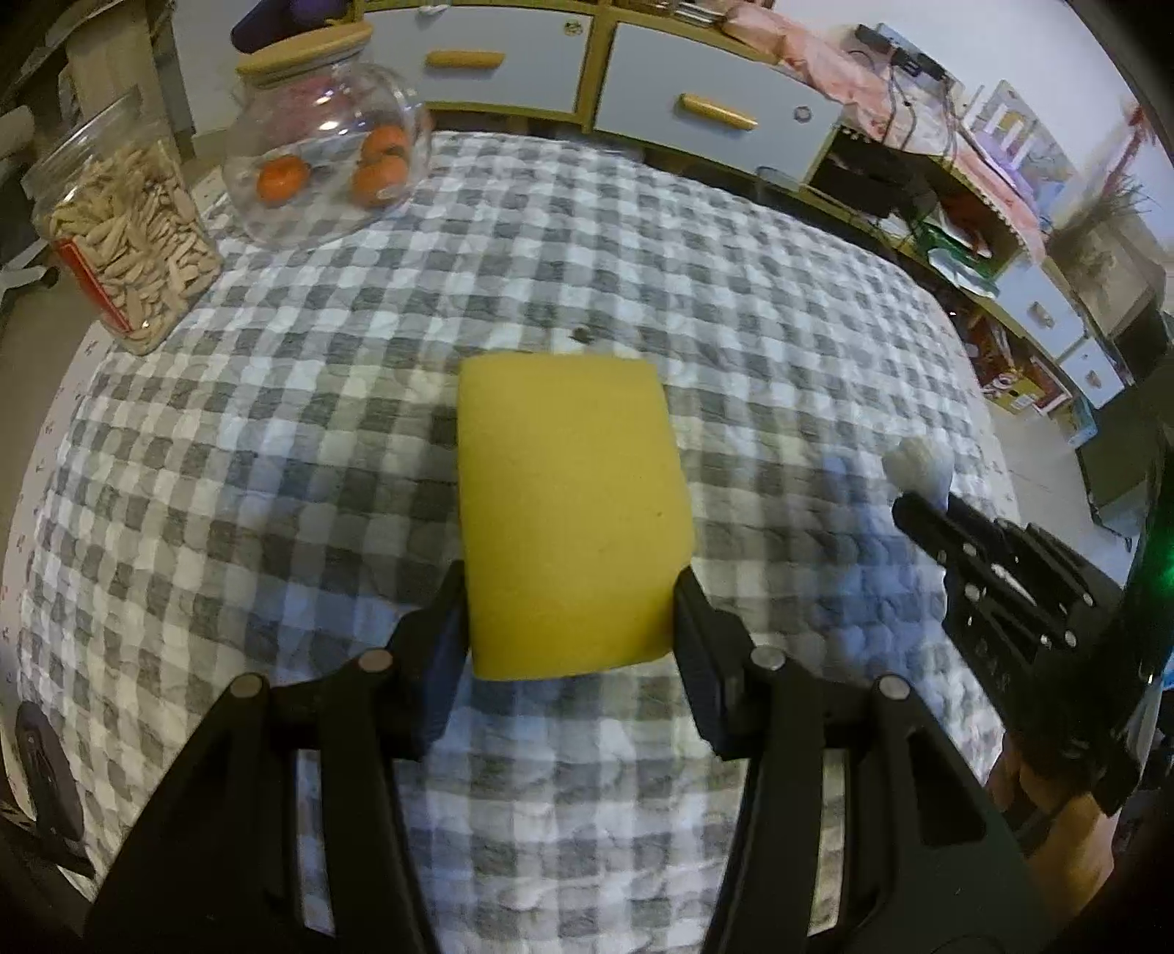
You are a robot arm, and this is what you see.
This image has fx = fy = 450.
is the yellow sponge too wide for a gripper opening of 20 mm? Answer yes or no. yes
To get to the cloth at <584, 336>, which way along the depth axis does the yellow sponge move, closer to the camera or farther from it? farther
Image-space vertical direction needed to move the cloth at <584, 336> onto the yellow sponge: up or down? down
